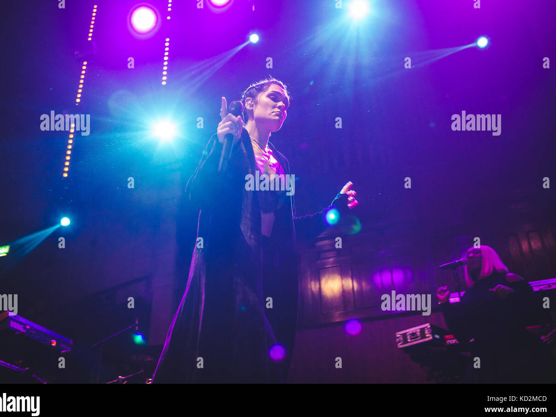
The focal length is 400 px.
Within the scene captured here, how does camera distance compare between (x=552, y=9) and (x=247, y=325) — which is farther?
(x=552, y=9)

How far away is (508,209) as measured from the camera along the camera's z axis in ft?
20.0

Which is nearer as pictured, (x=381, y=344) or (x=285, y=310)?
(x=285, y=310)

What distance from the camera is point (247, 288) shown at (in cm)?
226

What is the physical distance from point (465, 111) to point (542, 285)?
11.6ft

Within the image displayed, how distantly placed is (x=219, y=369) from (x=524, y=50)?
6729 millimetres

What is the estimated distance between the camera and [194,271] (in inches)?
94.0

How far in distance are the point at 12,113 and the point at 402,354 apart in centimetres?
616

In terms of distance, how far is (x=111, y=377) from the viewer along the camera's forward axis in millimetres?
4706

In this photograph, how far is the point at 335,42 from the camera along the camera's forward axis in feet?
19.4

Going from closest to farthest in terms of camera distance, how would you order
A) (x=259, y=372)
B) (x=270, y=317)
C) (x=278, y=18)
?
(x=259, y=372)
(x=270, y=317)
(x=278, y=18)

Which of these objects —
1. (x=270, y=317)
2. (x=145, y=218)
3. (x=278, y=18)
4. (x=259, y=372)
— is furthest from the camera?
(x=145, y=218)

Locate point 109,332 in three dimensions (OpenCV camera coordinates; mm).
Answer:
(-2333, 1715, 5575)

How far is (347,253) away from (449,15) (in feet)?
12.3

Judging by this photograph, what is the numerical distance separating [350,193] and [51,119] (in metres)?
4.13

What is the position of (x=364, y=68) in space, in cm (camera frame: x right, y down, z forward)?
(137, -221, 642)

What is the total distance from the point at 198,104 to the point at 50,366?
3.51 m

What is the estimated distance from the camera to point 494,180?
20.7 feet

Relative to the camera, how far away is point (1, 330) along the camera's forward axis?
3595mm

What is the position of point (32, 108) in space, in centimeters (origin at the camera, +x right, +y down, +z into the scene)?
(-318, -130, 518)

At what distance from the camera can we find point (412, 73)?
6404mm

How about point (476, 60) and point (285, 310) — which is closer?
point (285, 310)

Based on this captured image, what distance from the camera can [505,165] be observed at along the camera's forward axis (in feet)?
20.7
